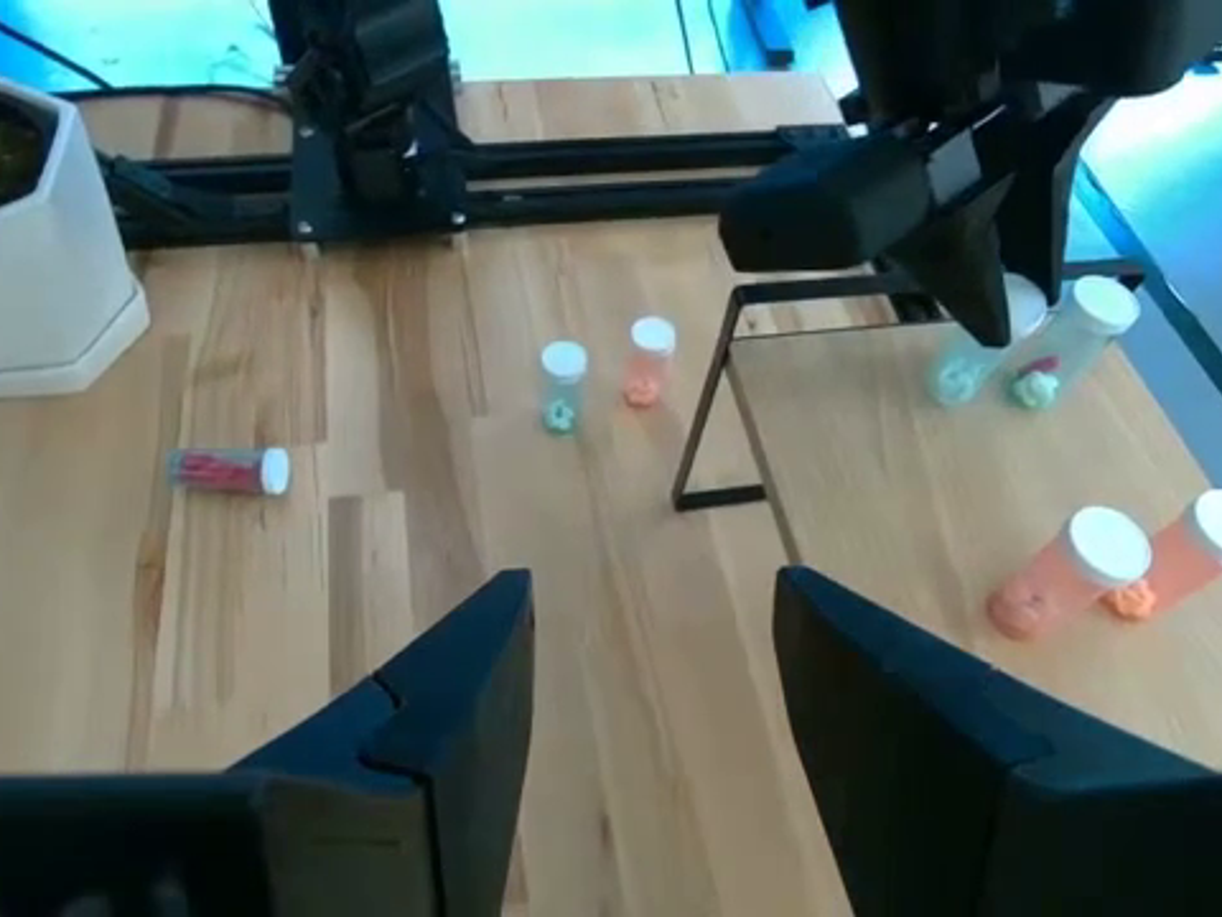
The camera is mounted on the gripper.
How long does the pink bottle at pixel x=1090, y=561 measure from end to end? About 6.4 centimeters
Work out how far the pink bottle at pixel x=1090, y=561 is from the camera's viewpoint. About 26.3 centimeters
